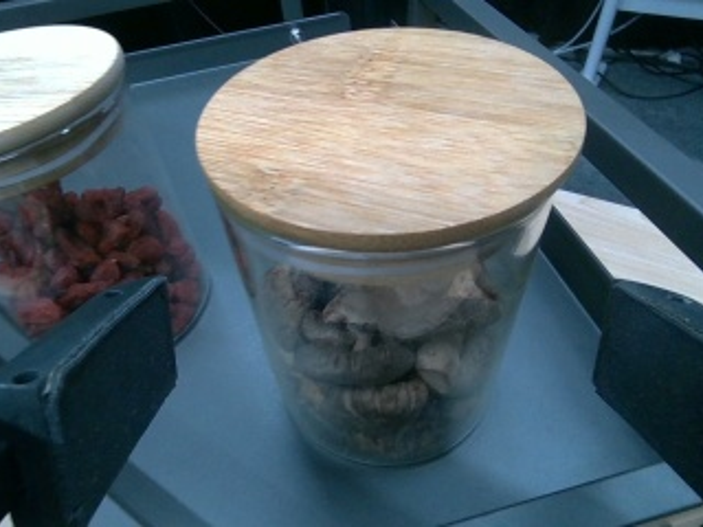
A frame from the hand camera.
Prompt: Tell me the distance from the viewpoint to the grey tray near [559, 363].
Response: Roughly 14.6 centimeters

Prompt: Find the real distance, not the image one, between the grey tray near [559, 363] and the spot at pixel [218, 477].
Response: Roughly 10.5 centimeters

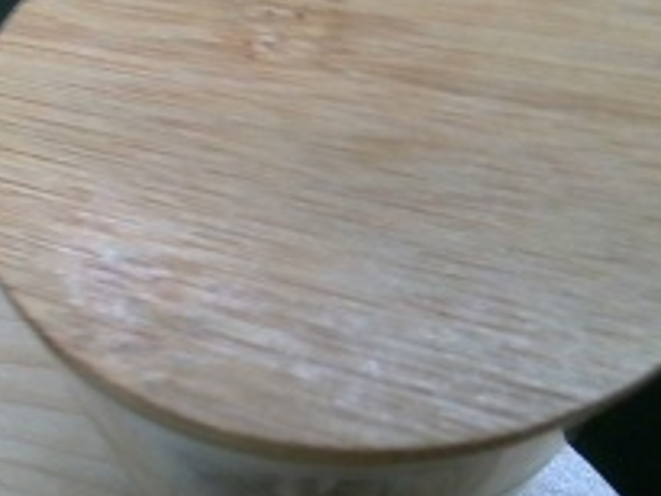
Prompt: Tell me the distance from the viewpoint to the spot at pixel [49, 95].
Response: Roughly 6.0 centimeters

Prompt: Find the real distance, not the image one, between the spot at pixel [137, 1] and the jar near [353, 259].
Response: Roughly 3.6 centimeters

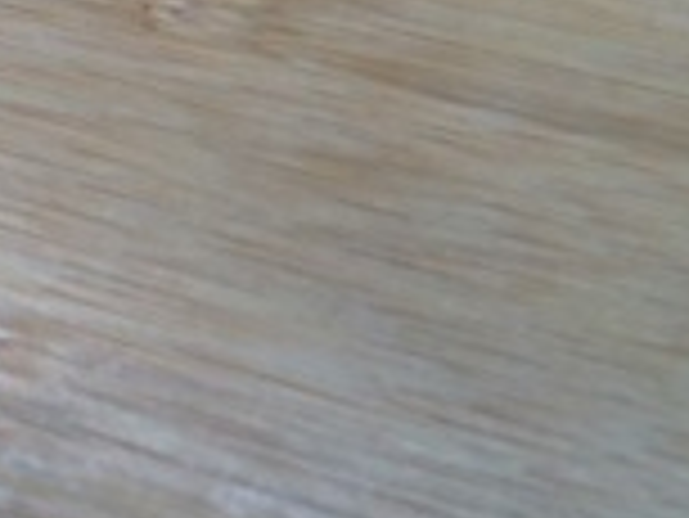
Prompt: Tell me the distance from the viewpoint to the spot at pixel [123, 150].
Response: Roughly 6.0 centimeters

Prompt: Find the real distance, not the image one, between the spot at pixel [29, 78] and the lid near [299, 177].
Response: Roughly 1.9 centimeters

